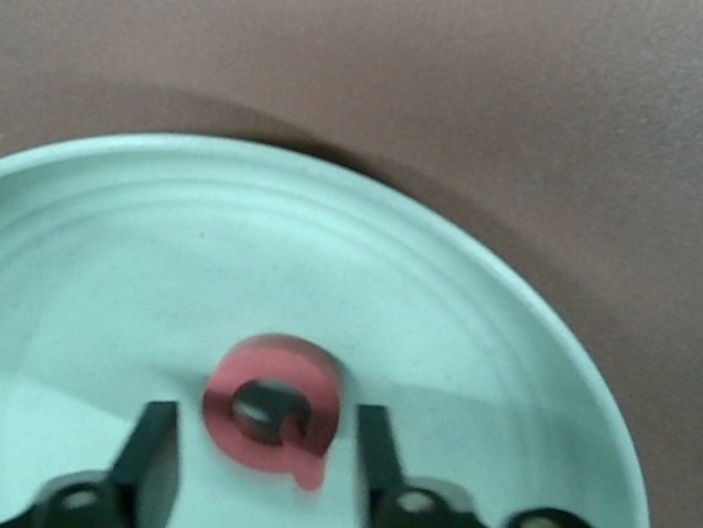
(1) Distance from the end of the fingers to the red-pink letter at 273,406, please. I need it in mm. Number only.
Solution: 13
